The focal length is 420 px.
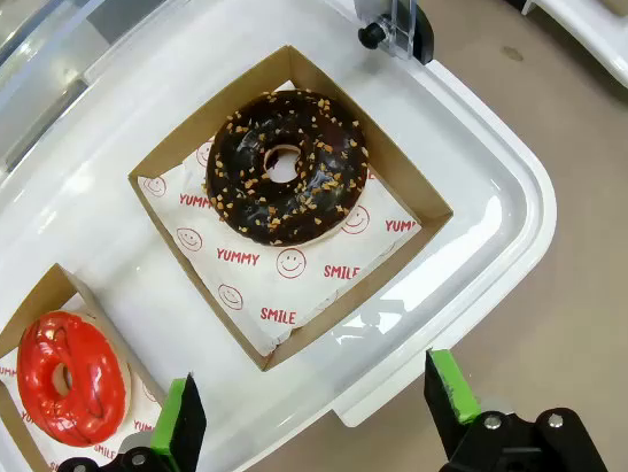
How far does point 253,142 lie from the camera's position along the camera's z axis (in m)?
0.22

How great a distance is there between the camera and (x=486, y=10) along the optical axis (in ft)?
0.86

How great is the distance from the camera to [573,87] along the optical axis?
0.25 meters

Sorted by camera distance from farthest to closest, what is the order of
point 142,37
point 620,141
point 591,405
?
1. point 142,37
2. point 620,141
3. point 591,405

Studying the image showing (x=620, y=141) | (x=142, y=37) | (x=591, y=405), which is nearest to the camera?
(x=591, y=405)

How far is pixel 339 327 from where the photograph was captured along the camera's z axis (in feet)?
0.77

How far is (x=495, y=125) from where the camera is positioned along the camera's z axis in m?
0.22

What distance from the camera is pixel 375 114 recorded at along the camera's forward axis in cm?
25.2

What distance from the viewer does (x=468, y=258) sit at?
232 millimetres

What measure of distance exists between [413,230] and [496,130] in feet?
0.25

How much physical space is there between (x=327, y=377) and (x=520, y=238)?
13.5 cm

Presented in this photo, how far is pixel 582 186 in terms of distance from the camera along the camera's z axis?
0.24 metres

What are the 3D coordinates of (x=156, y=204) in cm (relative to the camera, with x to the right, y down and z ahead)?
(-10.3, -2.0, 25.9)

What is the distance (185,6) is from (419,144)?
0.21 metres

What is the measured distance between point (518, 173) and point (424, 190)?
0.06m

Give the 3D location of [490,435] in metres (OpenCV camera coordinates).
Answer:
(0.046, 0.051, 0.092)

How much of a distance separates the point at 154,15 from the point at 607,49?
33.8 cm

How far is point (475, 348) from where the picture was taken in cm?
23.0

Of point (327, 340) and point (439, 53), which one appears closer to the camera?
point (327, 340)

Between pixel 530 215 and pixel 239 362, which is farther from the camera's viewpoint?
pixel 239 362

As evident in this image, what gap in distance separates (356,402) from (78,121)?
282 mm

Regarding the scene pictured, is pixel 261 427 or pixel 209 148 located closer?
pixel 261 427

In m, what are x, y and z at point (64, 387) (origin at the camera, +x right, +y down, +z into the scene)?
(-0.162, 0.099, 0.226)
